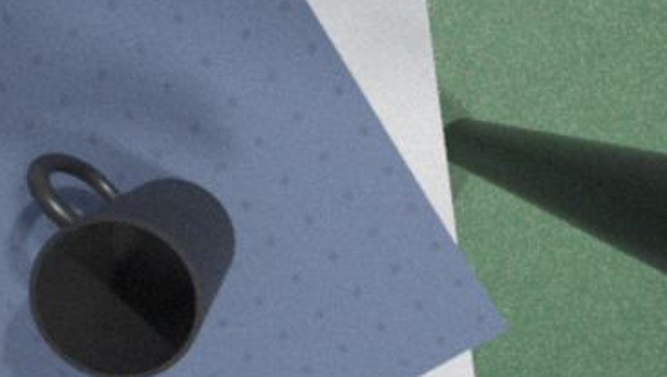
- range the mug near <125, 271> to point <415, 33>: 22 centimeters
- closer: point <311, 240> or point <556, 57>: point <311, 240>
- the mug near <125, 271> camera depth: 31 centimeters
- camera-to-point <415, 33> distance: 30 centimeters
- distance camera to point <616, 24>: 102 centimeters
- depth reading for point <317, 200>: 31 centimeters
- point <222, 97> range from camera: 30 centimeters
